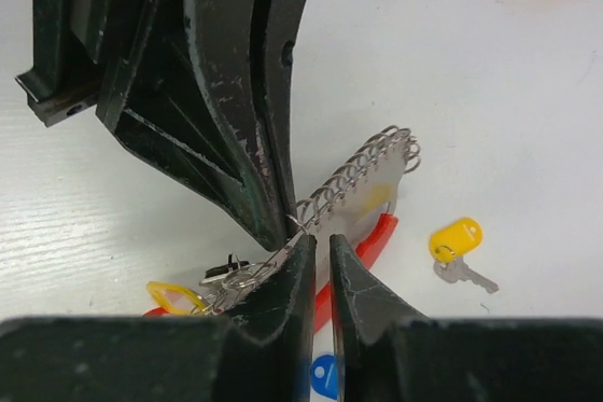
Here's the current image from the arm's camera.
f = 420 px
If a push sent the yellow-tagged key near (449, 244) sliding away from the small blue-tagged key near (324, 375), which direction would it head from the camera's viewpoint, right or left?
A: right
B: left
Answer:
A
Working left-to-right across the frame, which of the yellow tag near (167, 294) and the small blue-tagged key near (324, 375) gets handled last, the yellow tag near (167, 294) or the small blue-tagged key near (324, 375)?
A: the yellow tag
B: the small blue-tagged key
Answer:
B
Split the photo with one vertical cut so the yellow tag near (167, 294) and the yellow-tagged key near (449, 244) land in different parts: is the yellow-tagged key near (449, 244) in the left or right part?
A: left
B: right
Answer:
B
